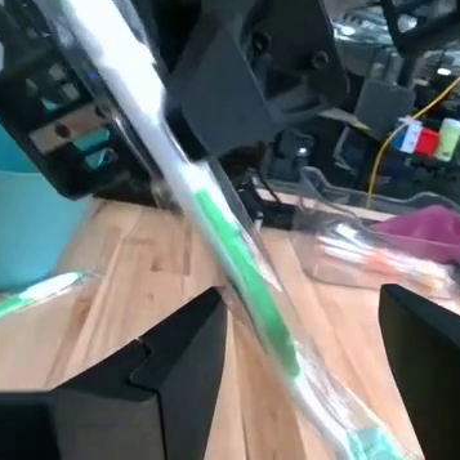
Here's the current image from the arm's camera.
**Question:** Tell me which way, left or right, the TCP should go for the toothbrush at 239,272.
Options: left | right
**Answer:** left

